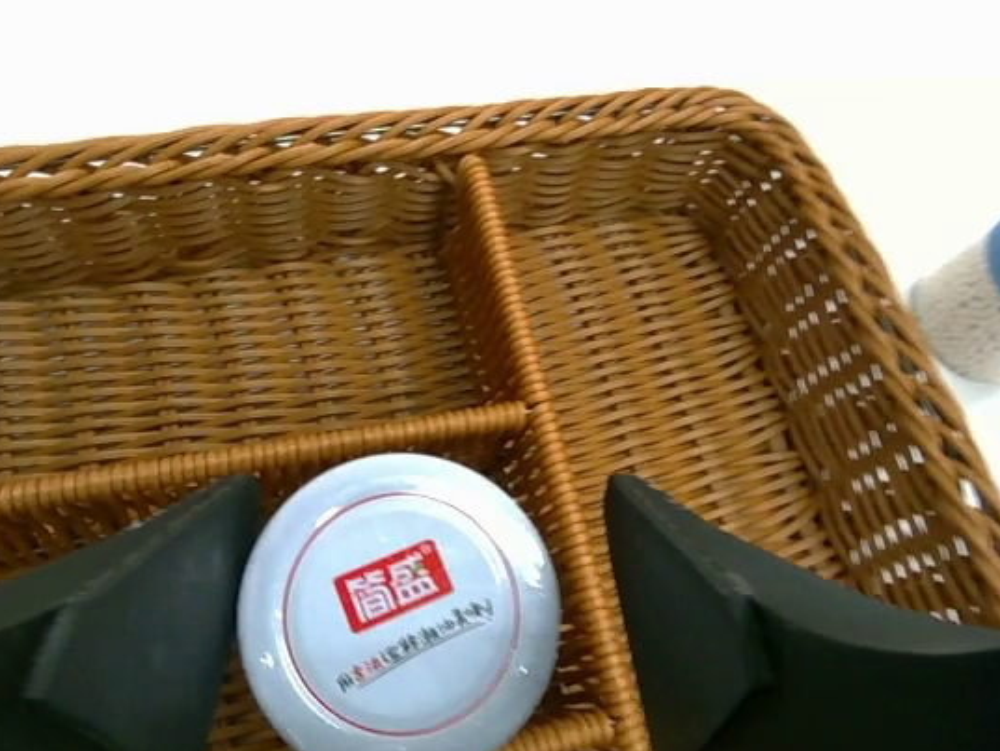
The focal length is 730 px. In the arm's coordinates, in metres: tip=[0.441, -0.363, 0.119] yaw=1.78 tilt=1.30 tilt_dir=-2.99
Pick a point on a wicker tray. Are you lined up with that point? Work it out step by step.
Wicker tray: pixel (559, 293)
Going straight down, the gripper lands at: (428, 491)
Error right in the image ≈ 0.061 m
Error up in the image ≈ 0.107 m
Image right, in the arm's axes = (cos(yaw), sin(yaw)) = (cos(1.78), sin(1.78)) = (-0.208, 0.978)
Image up, in the arm's axes = (-sin(yaw), cos(yaw)) = (-0.978, -0.208)
Move = error right × image right + error up × image up = 0.061 × (-0.208, 0.978) + 0.107 × (-0.978, -0.208) = (-0.117, 0.037) m
New position = tip + move = (0.441, -0.363) + (-0.117, 0.037) = (0.324, -0.326) m
Length of the move = √((-0.117)² + 0.037²) = 0.123 m
Lined up (within 0.02 m)? 0.123 ≥ 0.02, so no
